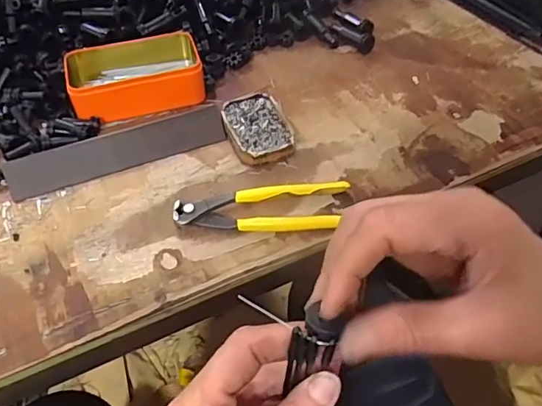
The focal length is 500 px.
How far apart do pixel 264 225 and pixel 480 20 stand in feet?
1.393

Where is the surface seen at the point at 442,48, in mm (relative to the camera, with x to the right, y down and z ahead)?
(211, -190, 624)

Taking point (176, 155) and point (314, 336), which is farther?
point (176, 155)

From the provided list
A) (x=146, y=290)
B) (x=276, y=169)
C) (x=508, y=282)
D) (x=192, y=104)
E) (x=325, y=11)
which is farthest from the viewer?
(x=325, y=11)

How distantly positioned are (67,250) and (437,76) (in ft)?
1.466

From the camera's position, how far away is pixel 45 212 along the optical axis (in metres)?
0.472

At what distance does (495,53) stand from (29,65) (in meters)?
0.554

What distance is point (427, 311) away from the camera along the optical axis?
0.208 metres

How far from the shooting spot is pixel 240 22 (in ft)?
2.053

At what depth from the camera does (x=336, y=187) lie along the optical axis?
0.482 metres

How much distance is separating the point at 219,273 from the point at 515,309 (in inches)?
10.67

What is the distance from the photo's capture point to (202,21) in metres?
0.612

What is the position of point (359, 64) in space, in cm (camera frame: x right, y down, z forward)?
(10.6, -16.8, 61.0)

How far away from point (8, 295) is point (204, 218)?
0.177 metres

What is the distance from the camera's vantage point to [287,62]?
0.612 meters

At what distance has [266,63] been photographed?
61.2 centimetres

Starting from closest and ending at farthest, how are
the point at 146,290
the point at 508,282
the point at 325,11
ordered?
the point at 508,282 < the point at 146,290 < the point at 325,11

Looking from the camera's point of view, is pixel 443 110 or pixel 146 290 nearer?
pixel 146 290

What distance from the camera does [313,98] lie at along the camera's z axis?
572mm

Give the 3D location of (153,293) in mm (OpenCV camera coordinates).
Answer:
(-99, 76, 419)

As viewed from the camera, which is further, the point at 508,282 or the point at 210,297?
the point at 210,297

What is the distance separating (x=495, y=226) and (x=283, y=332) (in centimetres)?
10.1

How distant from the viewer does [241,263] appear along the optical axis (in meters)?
0.438
